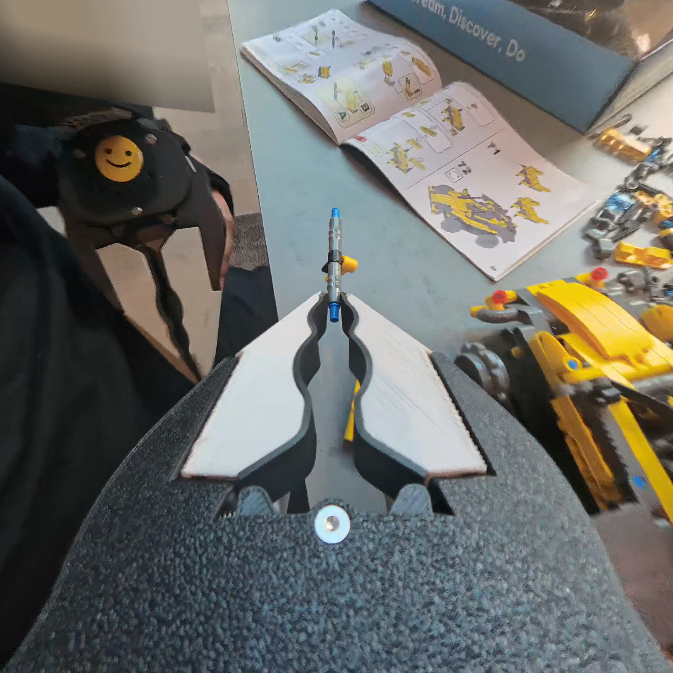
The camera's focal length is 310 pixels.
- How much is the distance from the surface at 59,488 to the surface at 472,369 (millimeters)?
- roughly 216 millimeters
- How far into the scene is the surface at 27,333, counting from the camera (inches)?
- roughly 6.5 inches
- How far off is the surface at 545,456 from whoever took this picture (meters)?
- roughly 0.069 meters
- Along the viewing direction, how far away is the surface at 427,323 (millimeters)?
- roughly 208 millimeters
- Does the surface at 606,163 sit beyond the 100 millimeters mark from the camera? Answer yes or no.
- yes
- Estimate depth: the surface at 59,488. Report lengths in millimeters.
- roughly 152 millimeters
